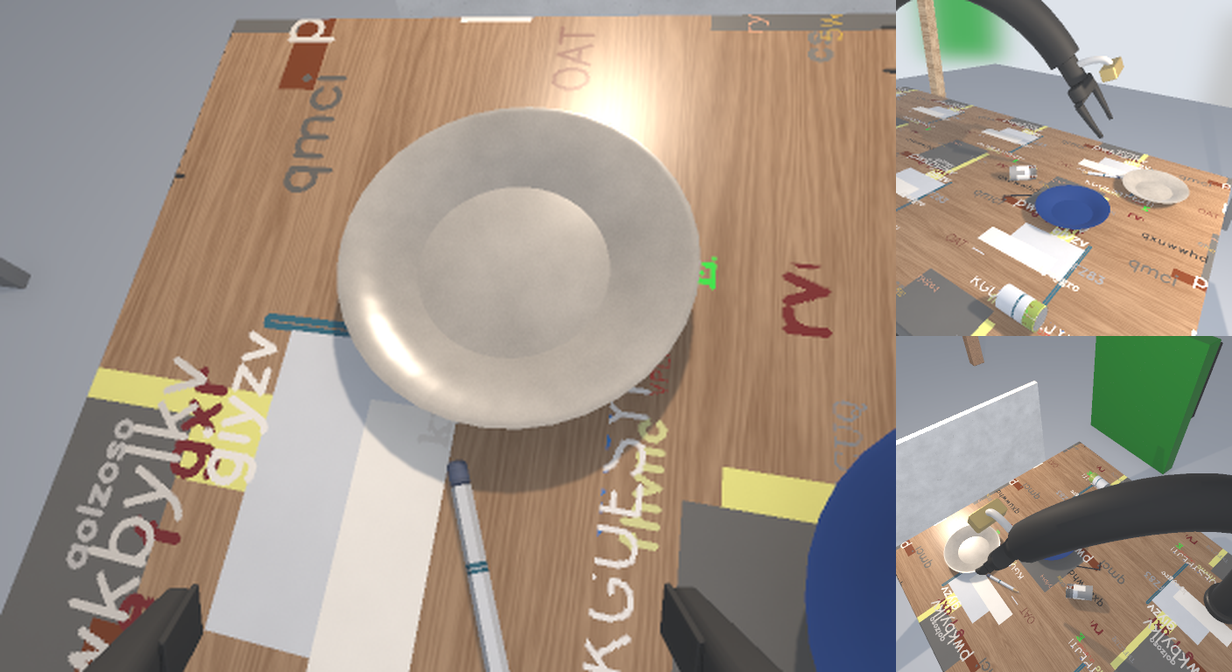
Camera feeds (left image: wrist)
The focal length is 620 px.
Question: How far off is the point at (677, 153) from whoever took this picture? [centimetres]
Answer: Approx. 27.8 centimetres

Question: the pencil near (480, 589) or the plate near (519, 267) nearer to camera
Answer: The pencil

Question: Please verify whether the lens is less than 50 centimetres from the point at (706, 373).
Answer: Yep

